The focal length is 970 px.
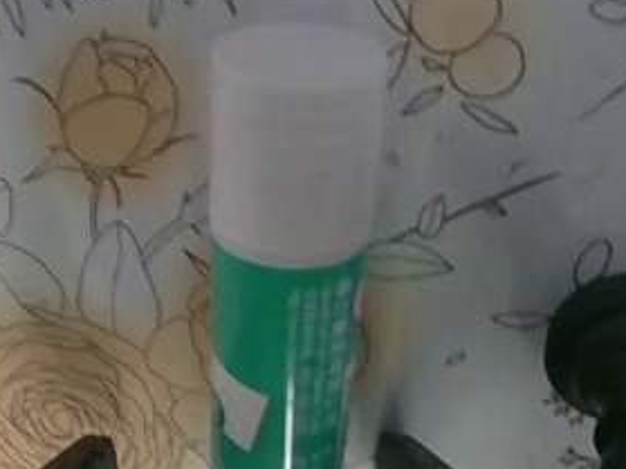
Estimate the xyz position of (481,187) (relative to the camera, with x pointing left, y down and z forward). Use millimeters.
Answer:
(-21, -6, 125)

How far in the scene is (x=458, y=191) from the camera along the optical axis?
126mm

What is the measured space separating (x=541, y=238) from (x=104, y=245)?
0.060m

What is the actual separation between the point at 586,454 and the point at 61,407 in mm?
82

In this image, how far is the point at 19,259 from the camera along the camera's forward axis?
0.141 meters

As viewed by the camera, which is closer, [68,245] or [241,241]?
[241,241]

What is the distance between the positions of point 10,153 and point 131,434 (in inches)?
1.99

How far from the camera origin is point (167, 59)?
0.123 metres

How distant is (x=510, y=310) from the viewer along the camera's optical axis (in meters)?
0.133

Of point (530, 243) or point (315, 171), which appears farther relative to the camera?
point (530, 243)

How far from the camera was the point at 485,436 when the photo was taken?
0.145 meters

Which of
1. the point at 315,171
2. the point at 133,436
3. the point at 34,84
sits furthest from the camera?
the point at 133,436

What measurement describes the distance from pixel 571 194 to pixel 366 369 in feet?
0.127

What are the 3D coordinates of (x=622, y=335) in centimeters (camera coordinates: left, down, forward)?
(-3.9, 1.3, 12.5)

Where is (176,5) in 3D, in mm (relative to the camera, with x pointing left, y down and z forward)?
(17, -27, 119)

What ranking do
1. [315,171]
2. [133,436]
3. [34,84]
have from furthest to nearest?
[133,436]
[34,84]
[315,171]

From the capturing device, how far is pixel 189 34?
121 millimetres

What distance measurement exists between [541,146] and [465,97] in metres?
0.011

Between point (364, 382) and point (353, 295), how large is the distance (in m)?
0.028

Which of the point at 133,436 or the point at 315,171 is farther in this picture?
the point at 133,436

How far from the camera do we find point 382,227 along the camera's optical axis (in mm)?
130

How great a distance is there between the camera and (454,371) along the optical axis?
140 millimetres

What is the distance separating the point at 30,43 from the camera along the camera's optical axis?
0.124 m
